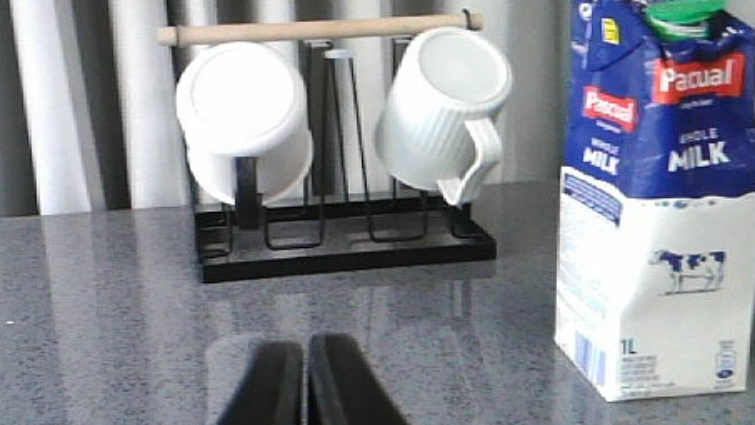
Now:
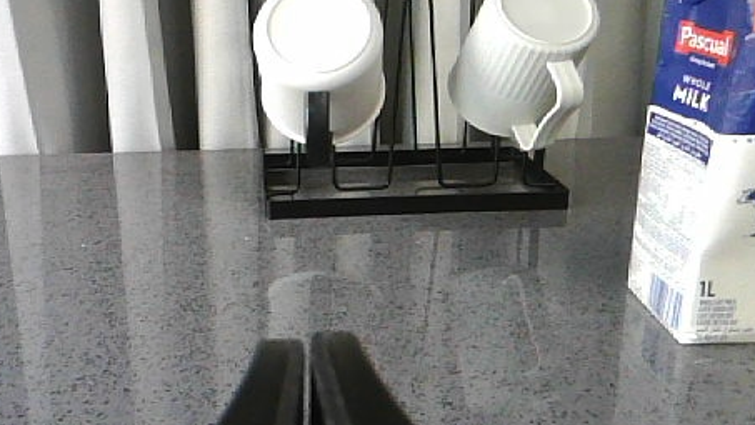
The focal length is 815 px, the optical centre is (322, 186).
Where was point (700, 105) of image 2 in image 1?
[610, 168]
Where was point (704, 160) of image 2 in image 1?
[616, 222]
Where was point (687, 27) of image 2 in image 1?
[592, 92]
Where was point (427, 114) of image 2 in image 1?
[355, 166]
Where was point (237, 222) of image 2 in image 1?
[170, 288]
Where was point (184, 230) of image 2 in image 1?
[115, 300]
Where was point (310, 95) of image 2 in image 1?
[237, 161]
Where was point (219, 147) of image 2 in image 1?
[150, 205]
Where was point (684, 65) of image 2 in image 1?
[591, 129]
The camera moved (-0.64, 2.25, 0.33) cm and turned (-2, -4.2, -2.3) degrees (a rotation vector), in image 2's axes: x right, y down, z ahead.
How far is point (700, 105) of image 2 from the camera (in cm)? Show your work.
Same point in image 1: (610, 168)
Lens distortion: small
Corrected for the turn = (610, 168) rotated by (2, 4.2, 2.3) degrees = (681, 152)
Disparity in y = 152 - 105 = 47 px
Pixels from centre = 152 - 186 = -34 px
Depth = (focal length * move down - pixels from centre * move ahead) / disparity = (815 * 2.25 - (-34) * 0.33) / 47 = (1833.75 - (-11.22)) / 47 = 1844.97 / 47 = 39.3 cm
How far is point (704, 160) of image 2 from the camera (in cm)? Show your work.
Same point in image 1: (616, 222)
Lens distortion: small
Corrected for the turn = (616, 222) rotated by (2, 4.2, 2.3) degrees = (684, 207)
Disparity in y = 207 - 160 = 47 px
Pixels from centre = 207 - 186 = 21 px
Depth = (focal length * move down - pixels from centre * move ahead) / disparity = (815 * 2.25 - 21 * 0.33) / 47 = (1833.75 - 6.93) / 47 = 1826.82 / 47 = 38.9 cm
